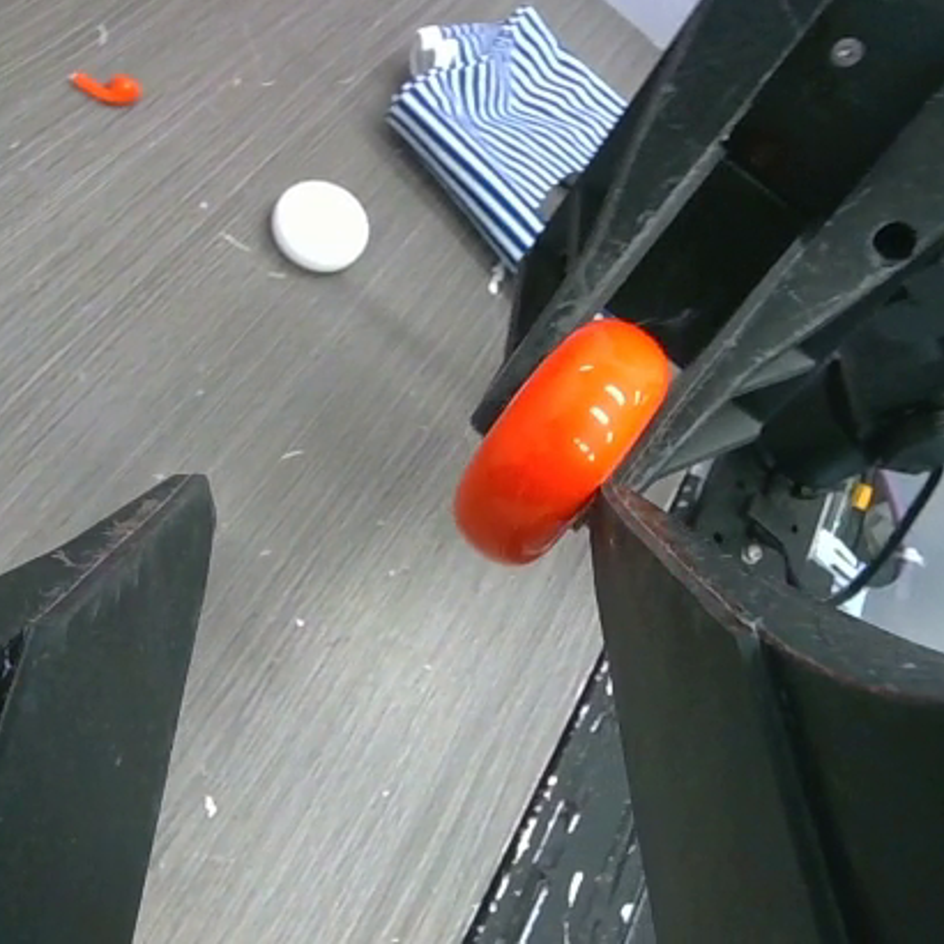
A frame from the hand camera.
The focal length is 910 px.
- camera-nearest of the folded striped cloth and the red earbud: the red earbud
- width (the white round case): 50 mm
